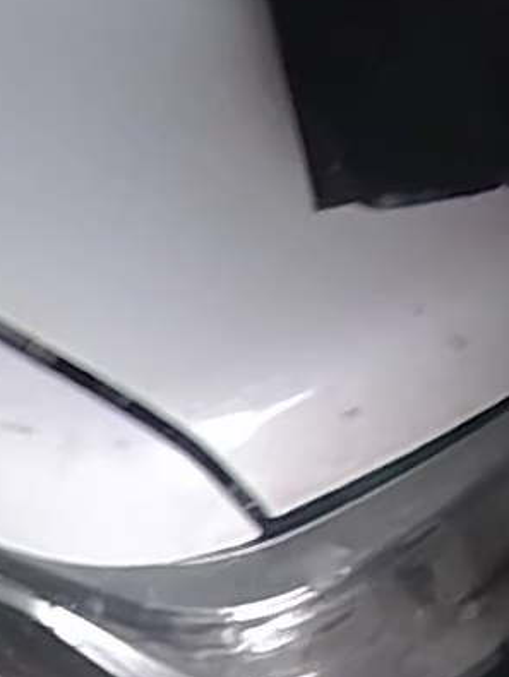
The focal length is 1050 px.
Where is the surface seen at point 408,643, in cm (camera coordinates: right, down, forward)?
(8.1, 15.9, 55.6)

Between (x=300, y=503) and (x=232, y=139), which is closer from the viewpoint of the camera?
(x=300, y=503)

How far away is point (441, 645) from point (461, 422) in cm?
17.7

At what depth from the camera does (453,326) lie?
43.4 cm

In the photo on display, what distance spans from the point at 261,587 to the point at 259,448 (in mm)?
66

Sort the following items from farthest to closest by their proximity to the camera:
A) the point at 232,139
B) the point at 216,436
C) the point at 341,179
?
the point at 232,139 → the point at 216,436 → the point at 341,179

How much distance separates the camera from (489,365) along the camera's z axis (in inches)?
17.51

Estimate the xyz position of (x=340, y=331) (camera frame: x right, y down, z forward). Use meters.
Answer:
(0.035, -0.003, 0.426)

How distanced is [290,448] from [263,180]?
0.119m

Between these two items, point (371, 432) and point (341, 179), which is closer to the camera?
point (341, 179)

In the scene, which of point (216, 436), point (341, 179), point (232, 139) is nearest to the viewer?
point (341, 179)

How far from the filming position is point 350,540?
1.488ft

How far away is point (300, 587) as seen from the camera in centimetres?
44.9

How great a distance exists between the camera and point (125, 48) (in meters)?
0.523

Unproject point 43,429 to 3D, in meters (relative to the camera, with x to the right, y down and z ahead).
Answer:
(-0.083, 0.036, 0.425)

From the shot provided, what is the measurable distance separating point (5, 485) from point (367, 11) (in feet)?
0.774

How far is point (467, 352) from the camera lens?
440 mm

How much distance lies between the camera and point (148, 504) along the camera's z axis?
43.4 centimetres

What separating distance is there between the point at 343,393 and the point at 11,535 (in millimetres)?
151

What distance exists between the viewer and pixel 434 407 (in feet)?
1.448

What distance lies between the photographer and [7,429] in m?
0.427

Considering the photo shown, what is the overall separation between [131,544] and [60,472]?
0.141 feet
